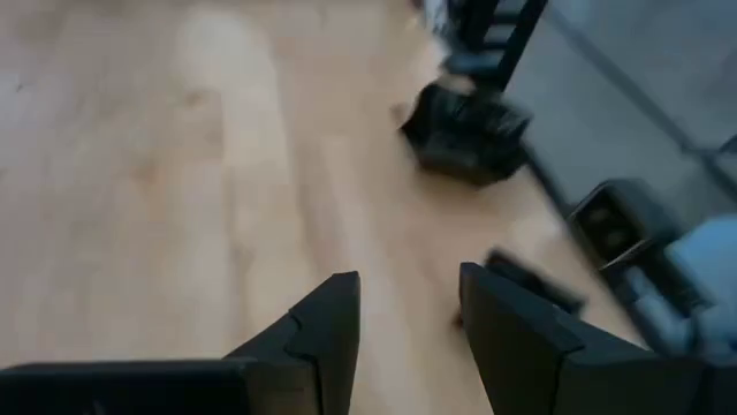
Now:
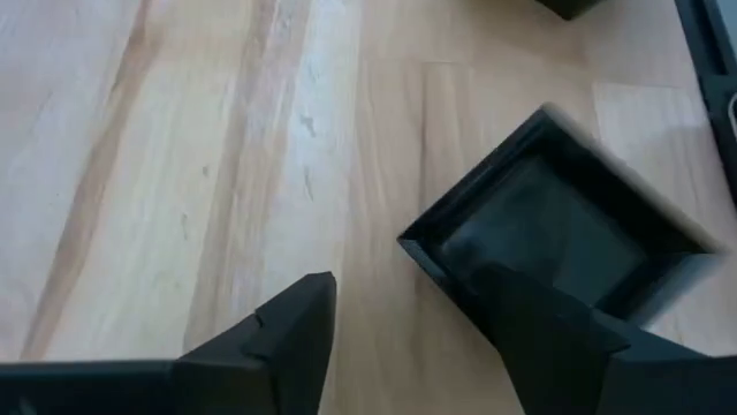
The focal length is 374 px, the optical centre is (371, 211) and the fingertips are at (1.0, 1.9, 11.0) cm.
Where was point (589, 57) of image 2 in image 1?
[498, 210]
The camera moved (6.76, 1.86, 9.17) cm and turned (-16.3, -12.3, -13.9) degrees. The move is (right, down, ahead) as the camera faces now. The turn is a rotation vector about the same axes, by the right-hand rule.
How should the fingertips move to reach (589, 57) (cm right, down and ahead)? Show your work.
Same point in image 1: (498, 210)
Lens distortion: small
With the camera's turn undone = (498, 210) rotated by (16.3, 12.3, 13.9) degrees = (612, 142)
Disparity in y = 142 - 57 = 85 px
Pixels from centre = 142 - 211 = -69 px
Depth = (focal length · move down - pixels from centre · move ahead) / disparity = (374 · 1.86 - (-69) · 9.17) / 85 = (695.64 - (-632.73)) / 85 = 1328.37 / 85 = 15.6 cm
Right of the camera = (x - centre x) · depth / focal length = (589 - 371) · 15.6 / 374 = 9.1 cm
Down from the camera = (y - centre y) · depth / focal length = (57 - 211) · 15.6 / 374 = -6.4 cm
Offset = (right, down, depth) - fingertips = (9.1, -6.4, 15.6) - (1.0, 1.9, 11.0) = (8.1, -8.3, 4.6) cm
Is that point where the fingertips would close? no
